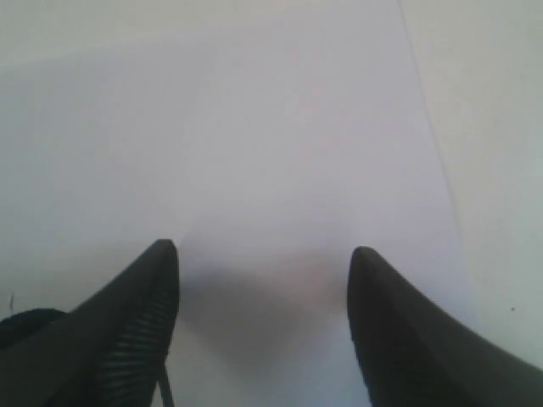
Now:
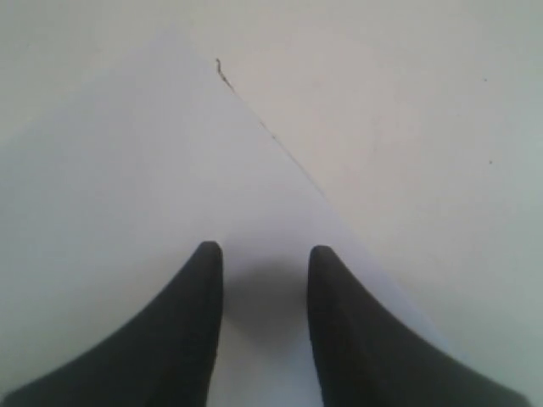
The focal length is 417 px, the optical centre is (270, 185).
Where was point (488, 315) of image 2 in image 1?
out of view
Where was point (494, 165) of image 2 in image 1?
out of view
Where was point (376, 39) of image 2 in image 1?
[509, 12]
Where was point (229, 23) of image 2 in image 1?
out of view
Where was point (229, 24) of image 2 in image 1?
out of view
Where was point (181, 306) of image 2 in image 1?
on the gripper
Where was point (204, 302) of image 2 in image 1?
on the gripper
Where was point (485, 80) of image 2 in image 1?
out of view
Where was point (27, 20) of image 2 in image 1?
out of view
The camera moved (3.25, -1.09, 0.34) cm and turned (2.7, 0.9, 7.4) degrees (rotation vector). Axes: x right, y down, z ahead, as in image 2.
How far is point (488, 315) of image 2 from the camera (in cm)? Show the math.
In image 1: out of view, so can't triangulate
Depth ≈ 12.1 cm
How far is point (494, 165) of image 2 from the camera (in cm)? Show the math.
In image 1: out of view, so can't triangulate
Depth ≈ 12.8 cm
